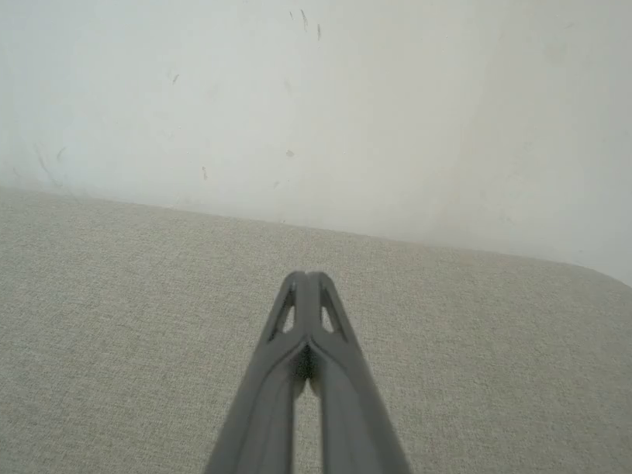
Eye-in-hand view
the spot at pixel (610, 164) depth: 463 millimeters.
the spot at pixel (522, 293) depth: 379 millimeters.
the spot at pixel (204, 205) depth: 583 millimeters.
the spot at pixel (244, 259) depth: 368 millimeters.
